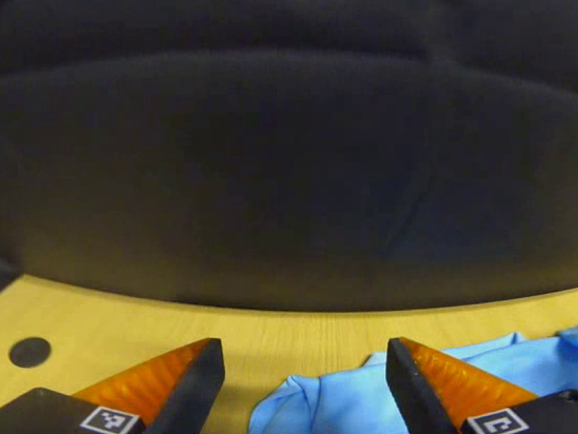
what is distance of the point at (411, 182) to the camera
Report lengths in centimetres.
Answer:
Looks like 18.0cm.
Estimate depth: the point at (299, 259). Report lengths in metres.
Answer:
Estimated at 0.224m.
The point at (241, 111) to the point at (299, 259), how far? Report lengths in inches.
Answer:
Approximately 4.6in.
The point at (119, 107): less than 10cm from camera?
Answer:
no
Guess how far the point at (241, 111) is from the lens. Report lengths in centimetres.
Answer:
Looks like 16.2cm.
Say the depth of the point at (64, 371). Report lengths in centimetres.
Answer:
Maybe 20.5cm.
